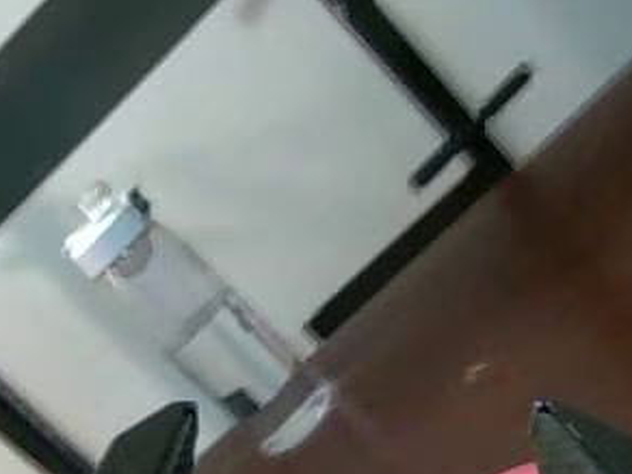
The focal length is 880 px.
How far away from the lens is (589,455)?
90 millimetres

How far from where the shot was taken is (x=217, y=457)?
2.518 feet

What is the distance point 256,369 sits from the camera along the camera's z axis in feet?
2.201

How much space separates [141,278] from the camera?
64.7 centimetres

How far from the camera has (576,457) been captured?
0.304ft
